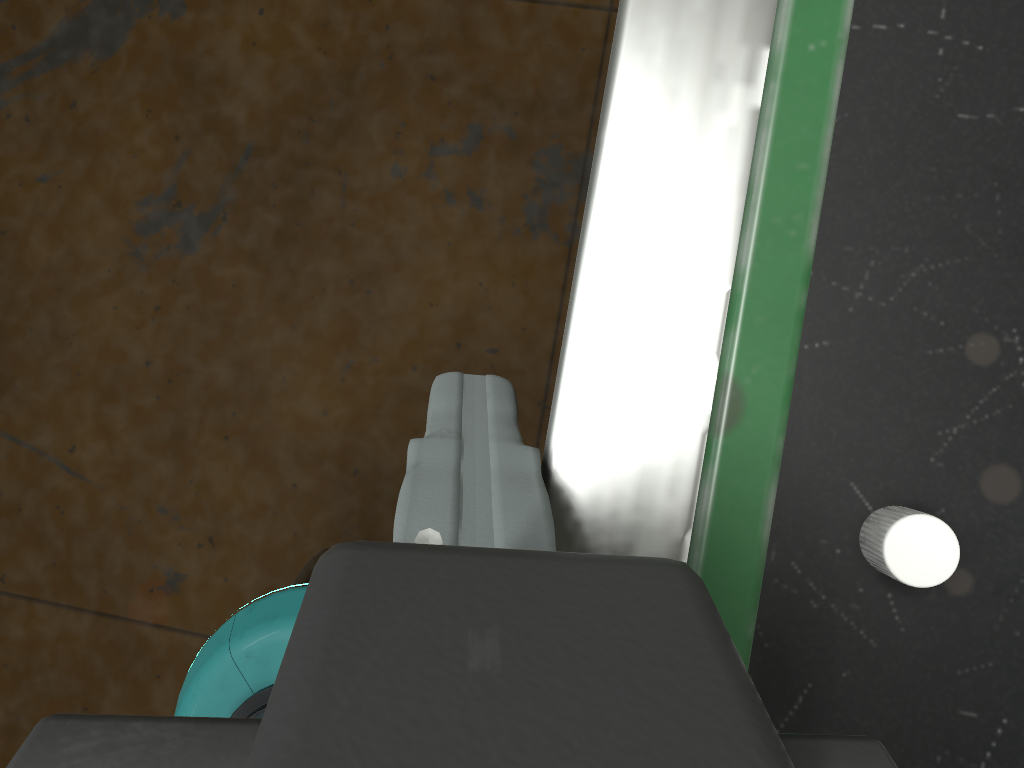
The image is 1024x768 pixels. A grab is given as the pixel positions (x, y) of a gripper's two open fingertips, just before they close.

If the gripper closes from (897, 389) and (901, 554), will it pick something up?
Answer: No

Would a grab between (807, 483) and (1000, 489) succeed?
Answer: No

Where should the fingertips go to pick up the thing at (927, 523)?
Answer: [[871, 606], [922, 475]]

